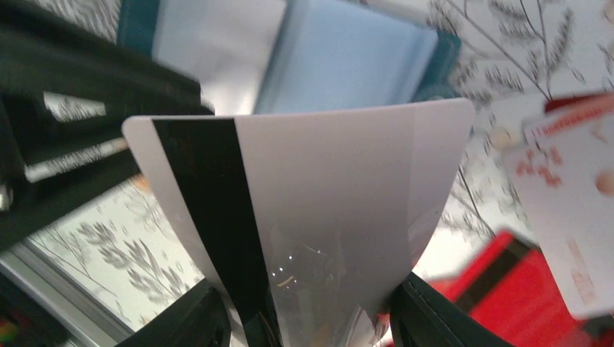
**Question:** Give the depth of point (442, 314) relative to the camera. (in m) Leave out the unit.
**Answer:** 0.064

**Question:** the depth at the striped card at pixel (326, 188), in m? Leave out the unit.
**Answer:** 0.053

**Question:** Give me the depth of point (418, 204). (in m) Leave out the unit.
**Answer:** 0.059

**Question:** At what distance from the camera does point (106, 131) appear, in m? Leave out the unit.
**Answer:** 0.131

